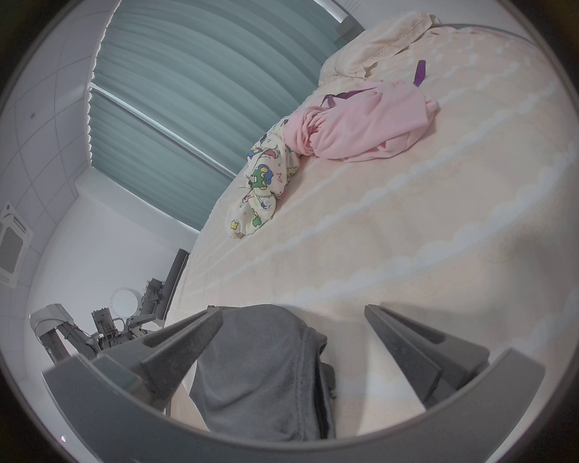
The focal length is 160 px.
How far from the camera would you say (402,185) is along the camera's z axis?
122 millimetres

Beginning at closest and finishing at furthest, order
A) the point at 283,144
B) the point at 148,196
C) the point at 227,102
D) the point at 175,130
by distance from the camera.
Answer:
the point at 283,144
the point at 227,102
the point at 175,130
the point at 148,196

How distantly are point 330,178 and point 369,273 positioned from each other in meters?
0.149

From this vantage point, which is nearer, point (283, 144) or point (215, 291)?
point (283, 144)

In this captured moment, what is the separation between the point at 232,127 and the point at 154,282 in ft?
7.909

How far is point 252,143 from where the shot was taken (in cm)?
144.1

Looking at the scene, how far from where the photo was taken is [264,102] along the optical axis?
1.129 m

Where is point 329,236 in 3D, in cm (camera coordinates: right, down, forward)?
(4.3, 0.5, 16.5)

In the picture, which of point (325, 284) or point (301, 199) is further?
point (301, 199)

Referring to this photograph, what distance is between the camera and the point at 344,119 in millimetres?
166

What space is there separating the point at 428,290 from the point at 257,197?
26.4 cm

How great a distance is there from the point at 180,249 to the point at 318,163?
2868mm

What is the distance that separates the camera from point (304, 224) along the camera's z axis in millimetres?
209

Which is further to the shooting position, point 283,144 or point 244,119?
point 244,119

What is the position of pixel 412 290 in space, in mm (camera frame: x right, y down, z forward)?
(82, 38, 83)

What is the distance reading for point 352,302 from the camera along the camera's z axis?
112 mm

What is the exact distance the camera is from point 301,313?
14.3 centimetres

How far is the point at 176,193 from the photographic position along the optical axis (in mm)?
1993

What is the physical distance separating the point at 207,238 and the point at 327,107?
863mm

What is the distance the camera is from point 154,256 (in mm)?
2086

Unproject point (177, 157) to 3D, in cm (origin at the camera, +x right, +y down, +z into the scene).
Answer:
(-136.0, -90.8, 153.6)

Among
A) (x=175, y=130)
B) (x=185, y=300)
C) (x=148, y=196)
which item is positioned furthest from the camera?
(x=148, y=196)

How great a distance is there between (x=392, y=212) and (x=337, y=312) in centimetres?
9.7
